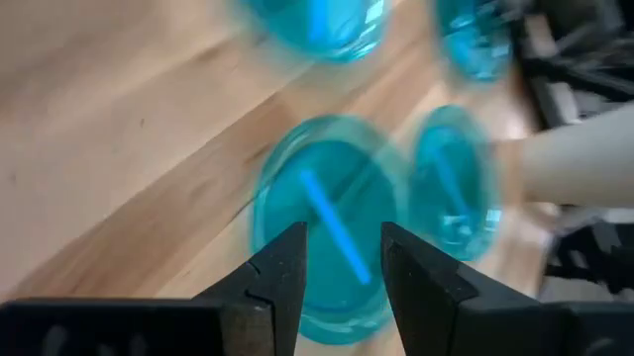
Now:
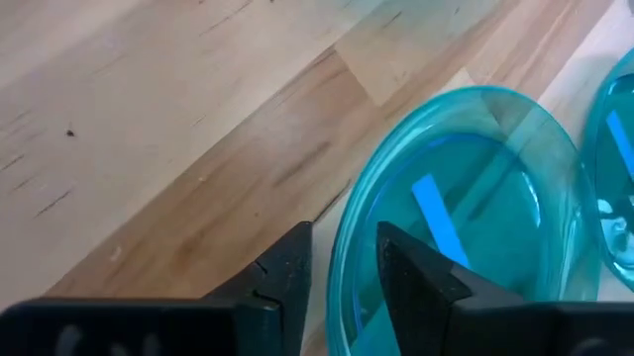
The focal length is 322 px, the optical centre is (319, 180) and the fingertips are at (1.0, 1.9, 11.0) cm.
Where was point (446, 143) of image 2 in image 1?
[328, 147]
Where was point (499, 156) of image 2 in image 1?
[371, 163]
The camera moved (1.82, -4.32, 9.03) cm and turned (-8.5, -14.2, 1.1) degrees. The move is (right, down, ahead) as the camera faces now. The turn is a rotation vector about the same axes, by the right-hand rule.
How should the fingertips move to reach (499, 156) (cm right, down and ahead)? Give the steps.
Match in image 1: (371, 163)
Lens distortion: small
Without the rotation = (371, 163) rotated by (8.5, 14.2, -1.1) degrees = (459, 109)
Disparity in y = 109 - 156 = -47 px
Pixels from centre = 109 - 180 = -71 px
Depth = (focal length × move down - pixels from centre × move ahead) / disparity = (322 × (-4.32) - (-71) × 9.03) / (-47) = (-1391.04 - (-641.13)) / (-47) = -749.91 / (-47) = 16.0 cm
Right of the camera = (x - centre x) × depth / focal length = (499 - 319) × 16.0 / 322 = 8.9 cm
Down from the camera = (y - centre y) × depth / focal length = (156 - 180) × 16.0 / 322 = -1.2 cm
Offset = (right, down, depth) - fingertips = (8.9, -1.2, 16.0) - (1.0, 1.9, 11.0) = (7.9, -3.1, 5.0) cm
If I closed now, would that point be between the fingertips? no
